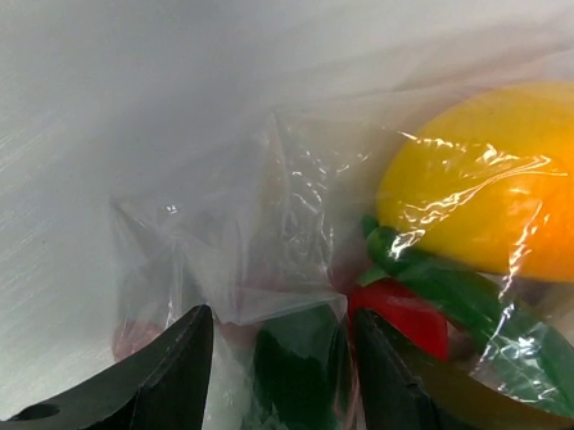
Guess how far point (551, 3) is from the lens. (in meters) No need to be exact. 0.17
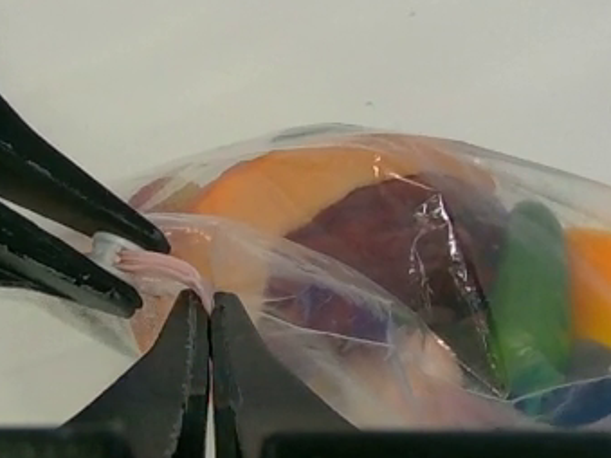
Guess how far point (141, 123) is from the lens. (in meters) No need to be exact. 0.50
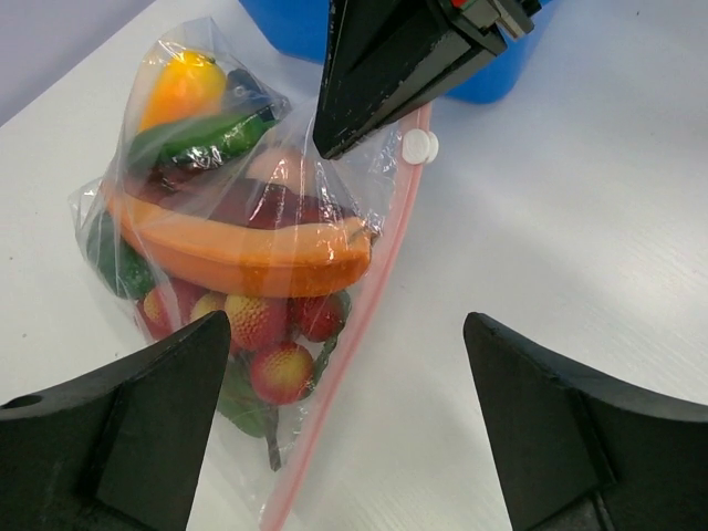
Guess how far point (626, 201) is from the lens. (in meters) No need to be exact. 0.31
